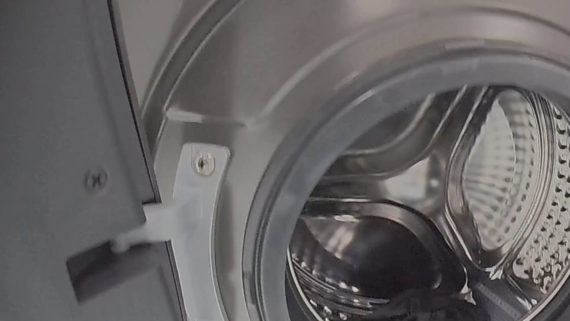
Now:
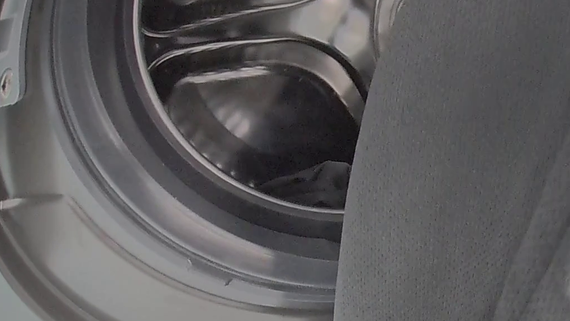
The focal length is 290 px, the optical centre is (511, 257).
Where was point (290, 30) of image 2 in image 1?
[379, 193]
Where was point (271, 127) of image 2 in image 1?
[364, 255]
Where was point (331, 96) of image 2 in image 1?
[412, 237]
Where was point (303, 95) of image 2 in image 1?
[390, 236]
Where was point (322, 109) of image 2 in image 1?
[406, 245]
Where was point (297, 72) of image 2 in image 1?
[384, 221]
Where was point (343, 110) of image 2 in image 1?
[422, 247]
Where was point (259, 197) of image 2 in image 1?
out of view
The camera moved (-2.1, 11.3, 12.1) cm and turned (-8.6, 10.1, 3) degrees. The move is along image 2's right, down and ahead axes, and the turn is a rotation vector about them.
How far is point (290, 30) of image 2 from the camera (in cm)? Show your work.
Same point in image 1: (379, 193)
Lens distortion: too large to triangulate
Depth: about 21.6 cm
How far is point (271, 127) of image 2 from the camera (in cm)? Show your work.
Same point in image 1: (364, 255)
Lens distortion: too large to triangulate
Depth: about 28.4 cm
